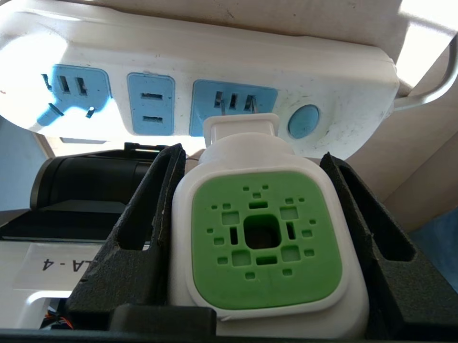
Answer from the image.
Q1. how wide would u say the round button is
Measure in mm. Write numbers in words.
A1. twenty-three millimetres

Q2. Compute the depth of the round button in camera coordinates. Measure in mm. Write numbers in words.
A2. one hundred eighty-one millimetres

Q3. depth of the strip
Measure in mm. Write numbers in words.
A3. one hundred fifty-three millimetres

